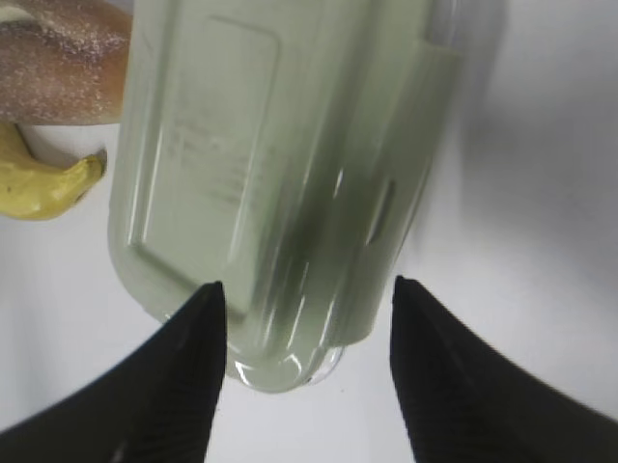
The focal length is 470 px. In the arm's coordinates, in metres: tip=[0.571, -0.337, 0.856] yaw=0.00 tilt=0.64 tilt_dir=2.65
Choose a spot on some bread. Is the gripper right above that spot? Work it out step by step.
Bread: at (57, 68)
Going straight down, the gripper lands at: (344, 292)
Error right in the picture ≈ -0.142 m
Error up in the picture ≈ 0.076 m
Picture right, in the arm's axes = (cos(yaw), sin(yaw)) = (cos(0.00), sin(0.00)) = (1.000, 0.000)
Picture up, in the arm's axes = (-sin(yaw), cos(yaw)) = (0.000, 1.000)
Move = error right × picture right + error up × picture up = -0.142 × (1.000, 0.000) + 0.076 × (0.000, 1.000) = (-0.142, 0.076) m
Goal = tip + move = (0.571, -0.337) + (-0.142, 0.076) = (0.429, -0.261) m
Length of the move = √((-0.142)² + 0.076²) = 0.161 m
Lined up (within 0.02 m)? 0.161 ≥ 0.02, so no
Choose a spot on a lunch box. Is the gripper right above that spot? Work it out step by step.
Lunch box: at (270, 164)
Going straight down, the gripper lands at: (344, 292)
Error right in the picture ≈ -0.021 m
Error up in the picture ≈ 0.037 m
Picture right, in the arm's axes = (cos(yaw), sin(yaw)) = (cos(0.00), sin(0.00)) = (1.000, 0.000)
Picture up, in the arm's axes = (-sin(yaw), cos(yaw)) = (0.000, 1.000)
Move = error right × picture right + error up × picture up = -0.021 × (1.000, 0.000) + 0.037 × (0.000, 1.000) = (-0.021, 0.037) m
Goal = tip + move = (0.571, -0.337) + (-0.021, 0.037) = (0.550, -0.300) m
Length of the move = √((-0.021)² + 0.037²) = 0.043 m
Lined up (within 0.02 m)? 0.043 ≥ 0.02, so no
